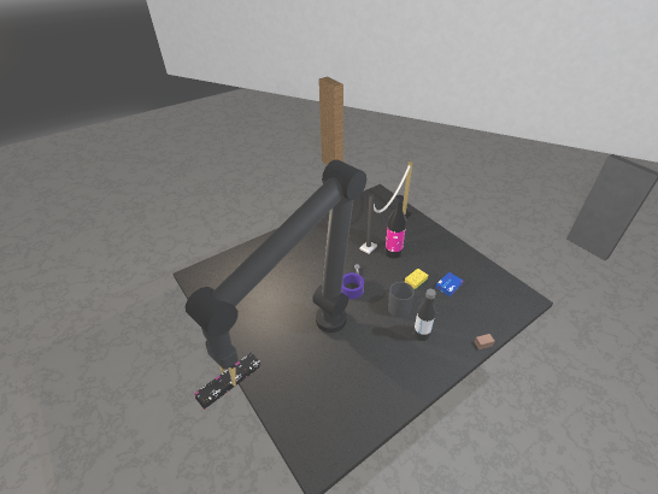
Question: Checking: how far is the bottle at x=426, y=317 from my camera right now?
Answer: 4.4 ft

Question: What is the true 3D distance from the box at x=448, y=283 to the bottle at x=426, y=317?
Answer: 1.0 ft

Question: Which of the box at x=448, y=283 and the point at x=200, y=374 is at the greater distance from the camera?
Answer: The point at x=200, y=374

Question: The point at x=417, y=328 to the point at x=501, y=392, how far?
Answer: 3.6 ft

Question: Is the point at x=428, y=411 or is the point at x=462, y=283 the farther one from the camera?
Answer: The point at x=428, y=411

